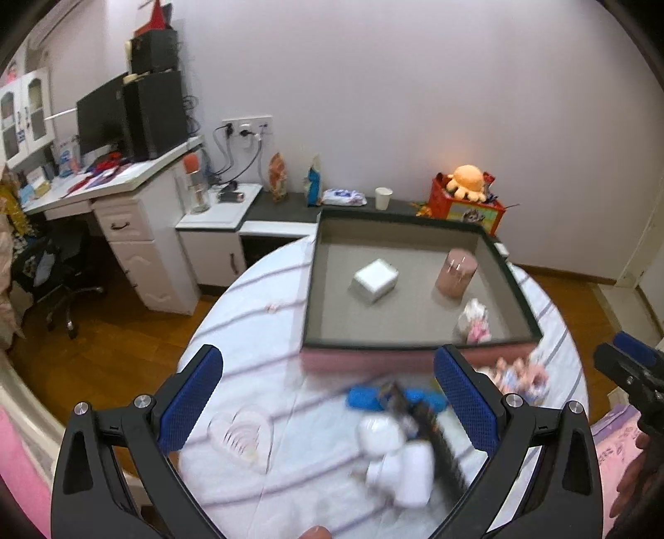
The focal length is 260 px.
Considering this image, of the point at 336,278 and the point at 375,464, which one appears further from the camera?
the point at 336,278

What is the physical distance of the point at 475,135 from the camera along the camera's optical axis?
93.0 centimetres

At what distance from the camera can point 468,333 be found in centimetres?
26.5

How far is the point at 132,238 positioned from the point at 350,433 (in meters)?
1.023

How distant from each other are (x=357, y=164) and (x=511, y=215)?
94.8cm

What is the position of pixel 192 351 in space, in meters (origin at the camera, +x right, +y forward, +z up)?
(-0.157, 0.263, -0.093)

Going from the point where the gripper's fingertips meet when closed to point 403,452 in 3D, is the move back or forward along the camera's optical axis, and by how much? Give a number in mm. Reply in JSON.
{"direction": "forward", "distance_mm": 35}

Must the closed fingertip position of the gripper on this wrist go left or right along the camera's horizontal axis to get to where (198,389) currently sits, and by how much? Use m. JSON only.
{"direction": "left", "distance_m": 0.049}

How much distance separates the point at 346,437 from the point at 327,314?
5.84 inches

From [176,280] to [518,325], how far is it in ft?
3.863

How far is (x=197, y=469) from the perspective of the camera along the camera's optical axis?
0.541 feet

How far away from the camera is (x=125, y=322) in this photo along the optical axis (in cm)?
107.1

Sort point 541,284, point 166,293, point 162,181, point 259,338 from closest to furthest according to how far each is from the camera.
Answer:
point 259,338 → point 162,181 → point 166,293 → point 541,284

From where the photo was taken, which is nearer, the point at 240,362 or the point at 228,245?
the point at 240,362

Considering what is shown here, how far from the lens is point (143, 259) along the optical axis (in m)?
0.876

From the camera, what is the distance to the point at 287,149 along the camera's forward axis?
108.3 cm

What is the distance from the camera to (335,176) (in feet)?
3.815

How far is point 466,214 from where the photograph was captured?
0.979 m

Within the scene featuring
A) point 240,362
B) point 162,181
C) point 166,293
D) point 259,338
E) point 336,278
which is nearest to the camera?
point 240,362

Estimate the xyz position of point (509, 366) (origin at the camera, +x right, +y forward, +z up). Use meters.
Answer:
(0.207, 0.219, -0.106)

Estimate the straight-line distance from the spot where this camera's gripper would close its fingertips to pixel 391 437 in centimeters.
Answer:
13.3

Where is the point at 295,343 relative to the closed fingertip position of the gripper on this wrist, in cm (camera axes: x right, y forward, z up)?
(-3.3, 14.6, -4.5)

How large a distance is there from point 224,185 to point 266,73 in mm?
588

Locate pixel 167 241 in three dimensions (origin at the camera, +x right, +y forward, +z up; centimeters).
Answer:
(-64.8, 90.5, 12.6)

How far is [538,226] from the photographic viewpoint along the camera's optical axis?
3.915ft

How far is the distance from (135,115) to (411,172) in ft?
4.086

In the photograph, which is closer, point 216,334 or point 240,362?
point 240,362
